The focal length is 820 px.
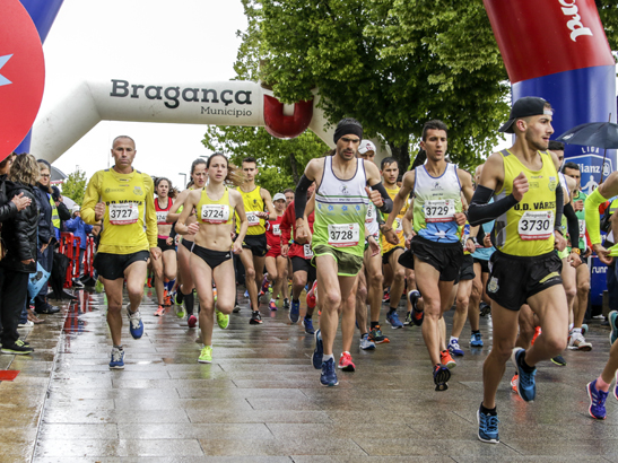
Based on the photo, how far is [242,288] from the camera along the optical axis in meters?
21.8

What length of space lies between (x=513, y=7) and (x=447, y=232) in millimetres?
6502

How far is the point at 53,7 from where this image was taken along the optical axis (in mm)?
10390

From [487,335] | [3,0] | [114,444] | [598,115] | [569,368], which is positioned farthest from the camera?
[598,115]

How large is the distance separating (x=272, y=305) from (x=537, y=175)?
969 cm

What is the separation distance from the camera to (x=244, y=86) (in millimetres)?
22487

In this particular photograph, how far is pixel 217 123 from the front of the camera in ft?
72.9

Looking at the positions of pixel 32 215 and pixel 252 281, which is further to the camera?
pixel 252 281

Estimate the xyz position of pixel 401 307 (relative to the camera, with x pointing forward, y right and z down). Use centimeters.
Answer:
(1569, 178, 146)

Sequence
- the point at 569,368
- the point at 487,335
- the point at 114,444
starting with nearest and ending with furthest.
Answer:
the point at 114,444 → the point at 569,368 → the point at 487,335

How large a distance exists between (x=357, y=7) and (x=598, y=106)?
42.9 ft

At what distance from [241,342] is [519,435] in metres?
4.93

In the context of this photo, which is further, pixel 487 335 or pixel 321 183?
pixel 487 335

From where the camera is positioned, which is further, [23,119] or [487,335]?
[487,335]

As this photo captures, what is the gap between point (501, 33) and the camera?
12.9m

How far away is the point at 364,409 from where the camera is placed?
18.3 ft

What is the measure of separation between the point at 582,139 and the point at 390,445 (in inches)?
287

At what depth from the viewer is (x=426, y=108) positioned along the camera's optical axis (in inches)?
887

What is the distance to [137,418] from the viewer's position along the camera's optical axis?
202 inches

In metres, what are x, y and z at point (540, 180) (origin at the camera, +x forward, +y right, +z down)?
(5.13, 1.45, -0.32)

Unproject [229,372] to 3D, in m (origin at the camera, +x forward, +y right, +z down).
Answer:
(7.14, -0.69, 1.23)

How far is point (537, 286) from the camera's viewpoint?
492 centimetres

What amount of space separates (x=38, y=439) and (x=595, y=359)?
6033mm
